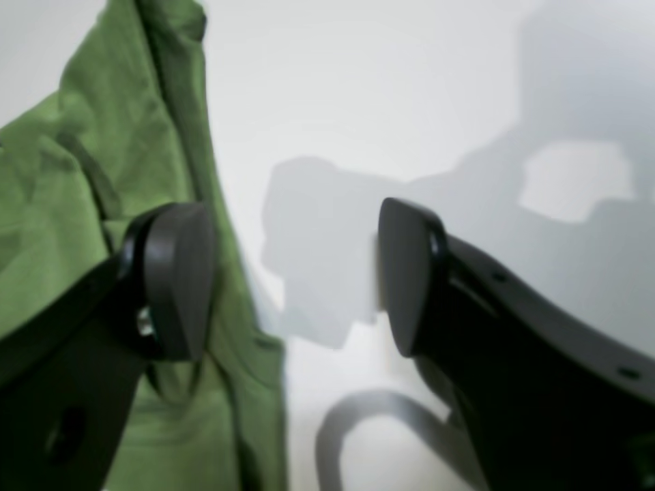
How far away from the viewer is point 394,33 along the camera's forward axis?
0.13 m

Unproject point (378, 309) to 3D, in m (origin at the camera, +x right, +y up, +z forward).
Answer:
(0.017, -0.022, 0.132)

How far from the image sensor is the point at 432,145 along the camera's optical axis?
125 mm

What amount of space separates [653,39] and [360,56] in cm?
8.1

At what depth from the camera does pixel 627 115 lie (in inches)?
4.30

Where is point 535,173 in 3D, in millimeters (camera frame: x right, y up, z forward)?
(61, 21, 116)

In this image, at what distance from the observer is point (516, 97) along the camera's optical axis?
0.12 m

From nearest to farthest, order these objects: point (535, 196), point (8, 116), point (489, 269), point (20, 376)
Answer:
point (20, 376), point (489, 269), point (535, 196), point (8, 116)

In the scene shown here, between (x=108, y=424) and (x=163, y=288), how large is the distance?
29 millimetres

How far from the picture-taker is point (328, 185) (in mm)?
137

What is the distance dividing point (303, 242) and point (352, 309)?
30 millimetres

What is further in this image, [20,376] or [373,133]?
[373,133]

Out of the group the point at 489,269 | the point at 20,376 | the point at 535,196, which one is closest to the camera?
the point at 20,376

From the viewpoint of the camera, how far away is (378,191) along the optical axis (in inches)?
5.16

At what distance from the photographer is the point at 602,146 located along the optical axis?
11.1cm

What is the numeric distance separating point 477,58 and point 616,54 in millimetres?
35

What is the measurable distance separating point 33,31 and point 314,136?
19.3 cm

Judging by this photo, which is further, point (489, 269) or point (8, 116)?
point (8, 116)

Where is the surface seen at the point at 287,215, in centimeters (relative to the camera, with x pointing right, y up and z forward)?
(-1.6, 1.2, 14.3)

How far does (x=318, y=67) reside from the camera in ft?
0.46

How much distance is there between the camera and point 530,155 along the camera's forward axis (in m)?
0.12

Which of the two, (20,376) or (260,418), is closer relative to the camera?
(20,376)

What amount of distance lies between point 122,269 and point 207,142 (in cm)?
7.9
